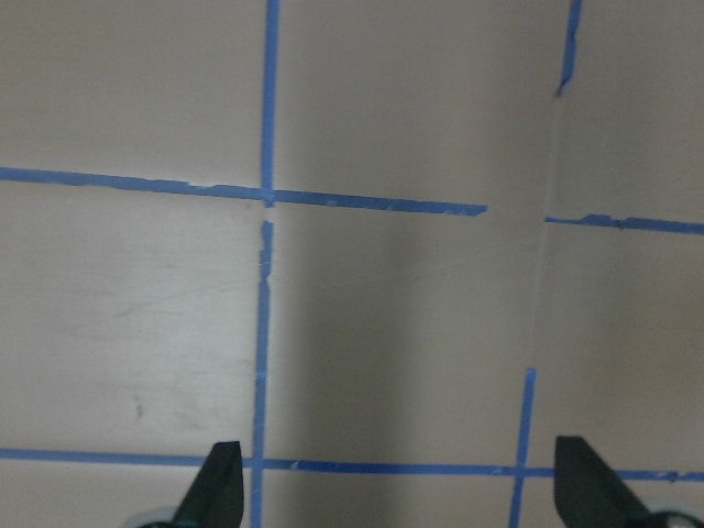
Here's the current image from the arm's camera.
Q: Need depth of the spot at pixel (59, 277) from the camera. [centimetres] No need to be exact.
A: Approx. 42 cm.
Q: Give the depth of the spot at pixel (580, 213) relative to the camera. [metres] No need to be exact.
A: Approx. 0.45 m.
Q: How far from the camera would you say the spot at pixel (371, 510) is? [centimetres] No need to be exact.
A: Approx. 47 cm.
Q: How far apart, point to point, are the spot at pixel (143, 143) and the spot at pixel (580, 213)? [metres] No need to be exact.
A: Approx. 0.37 m.
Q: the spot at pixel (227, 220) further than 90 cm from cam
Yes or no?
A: No.
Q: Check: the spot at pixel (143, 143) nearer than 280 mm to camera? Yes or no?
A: No.
